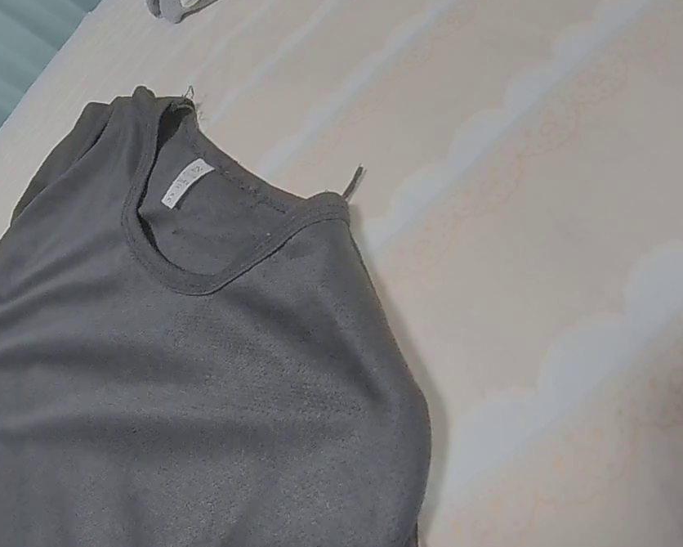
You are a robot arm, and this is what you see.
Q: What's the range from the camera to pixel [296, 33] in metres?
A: 0.259m
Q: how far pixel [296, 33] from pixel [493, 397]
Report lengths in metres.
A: 0.239m
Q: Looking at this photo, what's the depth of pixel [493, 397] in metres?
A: 0.111m
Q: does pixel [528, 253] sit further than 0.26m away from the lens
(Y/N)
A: N
